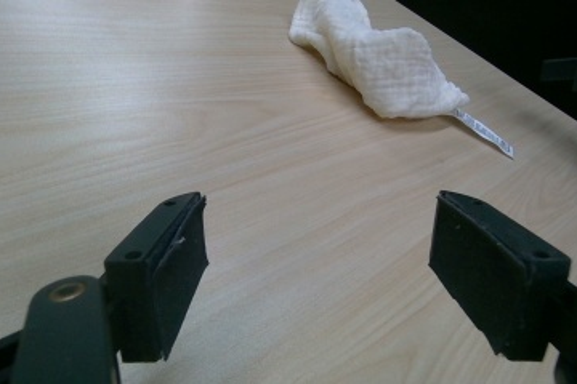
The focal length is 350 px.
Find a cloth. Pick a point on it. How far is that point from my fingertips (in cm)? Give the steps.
Where the fingertips would meet: at (315, 215), depth ≈ 11.4 cm
Cloth: at (375, 56), depth ≈ 29.2 cm
Ahead = object depth - fingertip depth = 29.2 - 11.4 = 17.8 cm
Right of the fingertips ≈ 6.6 cm
Down from the fingertips ≈ -12.2 cm
Total distance = √(ahead² + right² + down²) = √(17.8² + 6.6² + (-12.2)²) = 22.6 cm
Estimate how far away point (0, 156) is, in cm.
16.2
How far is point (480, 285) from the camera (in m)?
0.079
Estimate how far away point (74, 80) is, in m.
0.212
